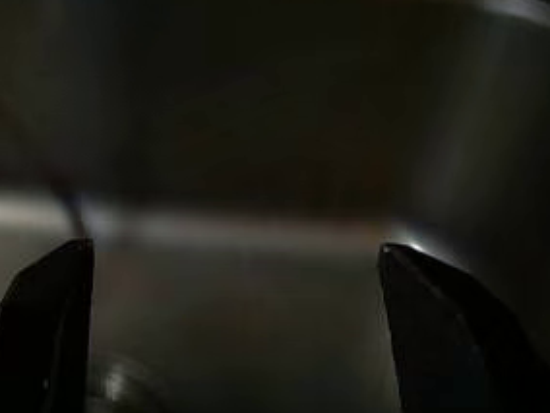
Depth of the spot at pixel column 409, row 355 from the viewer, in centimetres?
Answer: Roughly 10 centimetres.
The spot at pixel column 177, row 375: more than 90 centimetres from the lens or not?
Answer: Nope.
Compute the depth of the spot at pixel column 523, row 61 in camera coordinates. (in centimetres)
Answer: Roughly 41 centimetres.
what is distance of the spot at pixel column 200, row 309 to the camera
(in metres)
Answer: Roughly 0.47 metres.
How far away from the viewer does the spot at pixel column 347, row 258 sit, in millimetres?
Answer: Roughly 498 millimetres.
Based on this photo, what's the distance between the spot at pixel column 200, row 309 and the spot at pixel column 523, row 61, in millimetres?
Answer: Roughly 226 millimetres.
